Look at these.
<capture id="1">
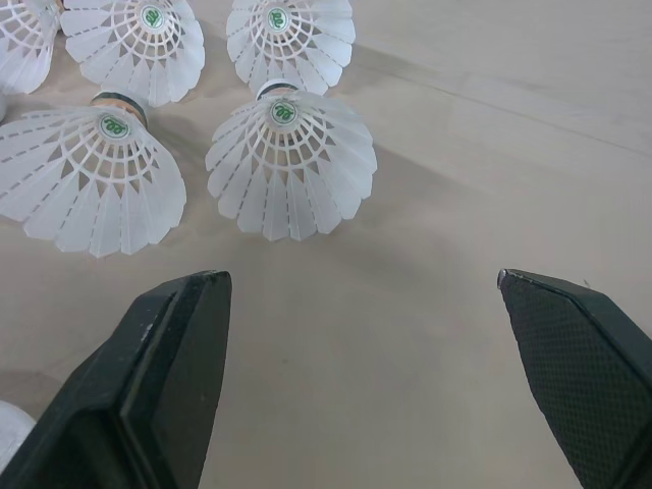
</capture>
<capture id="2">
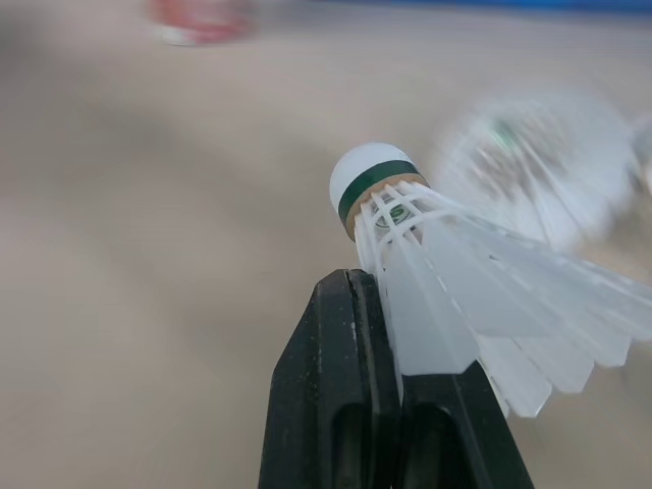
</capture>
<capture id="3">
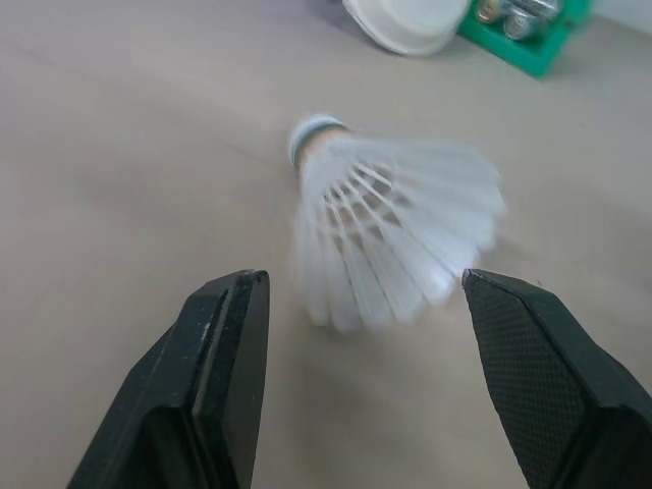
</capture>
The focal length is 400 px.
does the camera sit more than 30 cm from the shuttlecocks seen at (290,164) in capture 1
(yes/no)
no
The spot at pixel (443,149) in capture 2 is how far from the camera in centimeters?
19 cm
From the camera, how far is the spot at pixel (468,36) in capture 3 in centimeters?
28 cm
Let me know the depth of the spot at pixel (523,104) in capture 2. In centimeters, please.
21 cm
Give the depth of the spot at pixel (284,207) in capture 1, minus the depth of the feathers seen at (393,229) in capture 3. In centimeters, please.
2 cm
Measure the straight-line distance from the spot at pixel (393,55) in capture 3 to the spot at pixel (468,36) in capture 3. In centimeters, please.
7 cm
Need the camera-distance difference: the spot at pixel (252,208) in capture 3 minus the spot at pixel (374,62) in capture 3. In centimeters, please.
-9 cm
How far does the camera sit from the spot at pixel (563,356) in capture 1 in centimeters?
7 cm
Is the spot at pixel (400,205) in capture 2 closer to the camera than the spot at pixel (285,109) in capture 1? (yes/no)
yes
